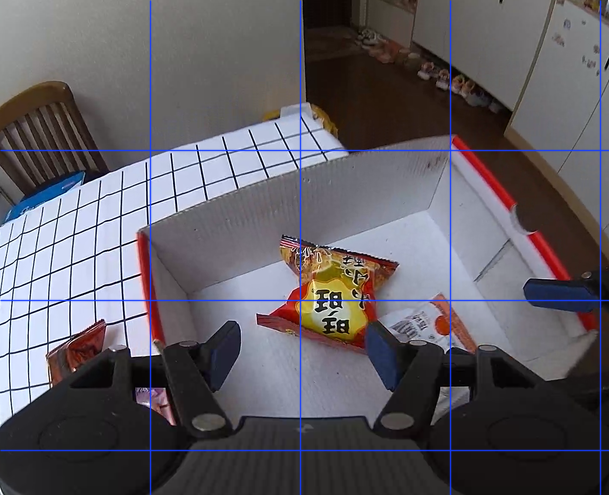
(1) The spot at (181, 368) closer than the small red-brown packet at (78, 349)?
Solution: Yes
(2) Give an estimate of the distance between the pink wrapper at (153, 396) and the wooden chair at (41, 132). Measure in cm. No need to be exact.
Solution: Approximately 103 centimeters.
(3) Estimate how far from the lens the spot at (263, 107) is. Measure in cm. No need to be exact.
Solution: Maybe 114 centimeters.
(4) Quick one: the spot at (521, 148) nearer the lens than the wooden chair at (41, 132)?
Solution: No
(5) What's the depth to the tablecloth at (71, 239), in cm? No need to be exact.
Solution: It's about 33 centimeters away.
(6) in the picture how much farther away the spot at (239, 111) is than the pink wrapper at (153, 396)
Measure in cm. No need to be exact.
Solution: The spot at (239, 111) sits 88 centimeters further back.
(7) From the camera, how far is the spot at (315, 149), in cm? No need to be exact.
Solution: That's 40 centimeters.
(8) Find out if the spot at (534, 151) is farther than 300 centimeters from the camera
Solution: No
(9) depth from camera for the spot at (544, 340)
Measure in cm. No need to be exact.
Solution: It's 20 centimeters away.
